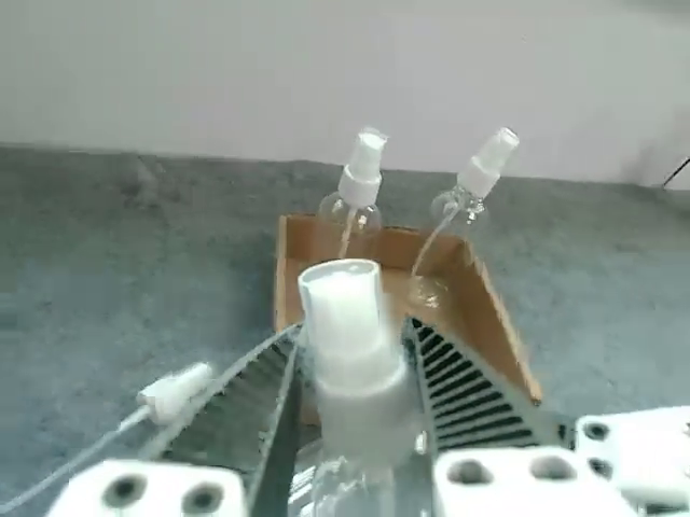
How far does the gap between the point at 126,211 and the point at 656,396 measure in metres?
0.527

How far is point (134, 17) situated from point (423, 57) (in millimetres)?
308

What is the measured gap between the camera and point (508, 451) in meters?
0.080

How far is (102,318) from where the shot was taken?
15.23 inches

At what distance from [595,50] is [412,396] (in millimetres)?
625

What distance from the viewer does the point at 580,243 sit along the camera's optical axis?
0.596 meters

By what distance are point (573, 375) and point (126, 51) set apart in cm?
53.7

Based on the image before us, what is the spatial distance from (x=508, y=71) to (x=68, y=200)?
0.512 metres

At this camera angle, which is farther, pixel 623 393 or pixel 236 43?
pixel 236 43

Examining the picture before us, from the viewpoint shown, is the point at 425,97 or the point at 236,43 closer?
the point at 236,43

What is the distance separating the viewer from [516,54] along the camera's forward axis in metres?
0.580

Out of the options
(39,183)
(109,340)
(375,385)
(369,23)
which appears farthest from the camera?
(369,23)

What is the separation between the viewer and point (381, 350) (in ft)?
0.398

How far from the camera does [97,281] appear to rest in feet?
1.357

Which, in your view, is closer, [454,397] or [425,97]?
[454,397]

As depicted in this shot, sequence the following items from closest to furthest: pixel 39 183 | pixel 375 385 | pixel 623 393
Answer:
pixel 375 385
pixel 623 393
pixel 39 183

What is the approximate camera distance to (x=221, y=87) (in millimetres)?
544

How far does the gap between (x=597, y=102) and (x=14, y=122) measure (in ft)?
2.317

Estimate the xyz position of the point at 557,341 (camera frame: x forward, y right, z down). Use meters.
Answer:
(0.469, 0.205, 0.080)

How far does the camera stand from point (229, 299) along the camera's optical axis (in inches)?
16.79

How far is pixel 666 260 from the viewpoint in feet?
1.993

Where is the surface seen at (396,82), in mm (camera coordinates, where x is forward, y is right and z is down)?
(577, 61, -208)

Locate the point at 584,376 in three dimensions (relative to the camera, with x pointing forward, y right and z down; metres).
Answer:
(0.442, 0.217, 0.107)
